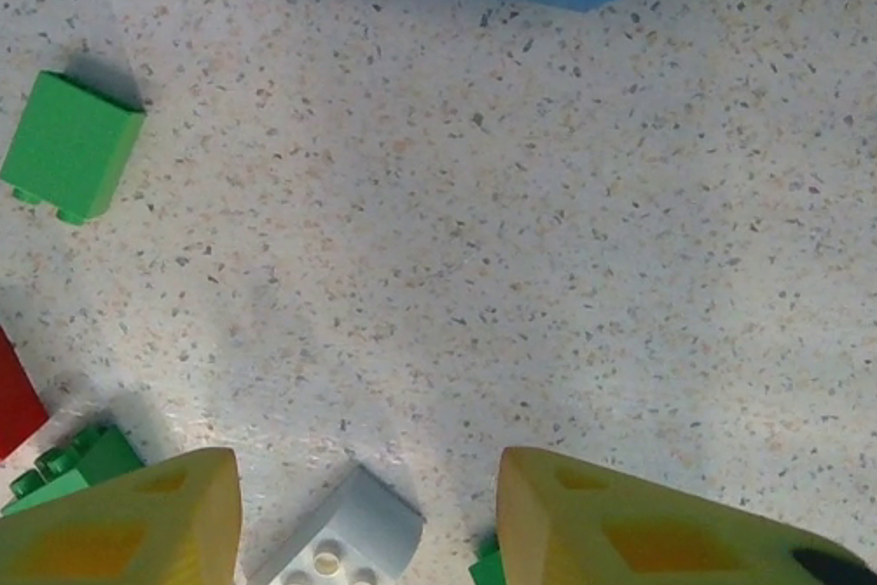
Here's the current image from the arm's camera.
Q: If you slide a card upward over the picture from the bottom, which of the green lego located at x=77, y=135 or the green brick located at x=488, y=575 disappears later?
[a] the green lego
[b] the green brick
A: a
Q: Is the gripper's left side, from the camera's view, the side facing the green brick located at x=488, y=575?
[a] yes
[b] no
A: b
Q: After turning the printed photo 180 degrees, which side of the green lego located at x=77, y=135 is the green brick located at x=488, y=575 on, left or right?
[a] right
[b] left
A: b
